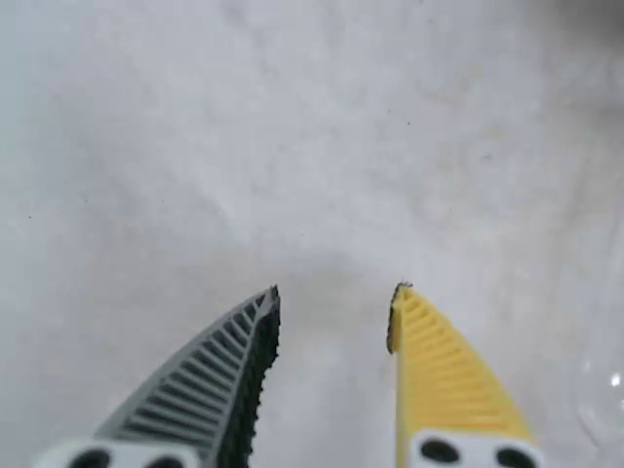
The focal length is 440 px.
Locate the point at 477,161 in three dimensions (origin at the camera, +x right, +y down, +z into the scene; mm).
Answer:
(53, -24, 142)

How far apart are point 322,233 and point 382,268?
0.079 ft

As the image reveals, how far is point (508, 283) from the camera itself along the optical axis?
0.142 meters

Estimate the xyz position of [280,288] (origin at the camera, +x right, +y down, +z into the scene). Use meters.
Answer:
(-0.012, 0.019, 0.157)

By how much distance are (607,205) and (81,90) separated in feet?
0.619

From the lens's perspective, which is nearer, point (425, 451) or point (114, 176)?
point (425, 451)

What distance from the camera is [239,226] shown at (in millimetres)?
159

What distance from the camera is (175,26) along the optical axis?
162 mm

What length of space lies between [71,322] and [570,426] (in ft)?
0.600

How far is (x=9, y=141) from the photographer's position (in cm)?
17.7

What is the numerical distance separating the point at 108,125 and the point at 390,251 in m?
0.116

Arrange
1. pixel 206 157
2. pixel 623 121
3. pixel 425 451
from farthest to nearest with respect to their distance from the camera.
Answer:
pixel 206 157 → pixel 623 121 → pixel 425 451

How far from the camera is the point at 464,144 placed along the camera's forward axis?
142 millimetres

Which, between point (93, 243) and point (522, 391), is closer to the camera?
point (522, 391)

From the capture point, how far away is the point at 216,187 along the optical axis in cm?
16.0

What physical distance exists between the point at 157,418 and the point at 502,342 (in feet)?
0.357

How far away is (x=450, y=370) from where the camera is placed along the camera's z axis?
9.5 cm

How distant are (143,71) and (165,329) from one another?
0.097m

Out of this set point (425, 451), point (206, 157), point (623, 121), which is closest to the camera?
point (425, 451)

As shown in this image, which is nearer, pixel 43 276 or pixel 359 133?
pixel 359 133

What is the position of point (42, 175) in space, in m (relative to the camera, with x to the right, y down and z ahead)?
(-0.107, -0.023, 0.175)

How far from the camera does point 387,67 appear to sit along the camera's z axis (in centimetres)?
14.7

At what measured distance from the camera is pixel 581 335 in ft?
0.454
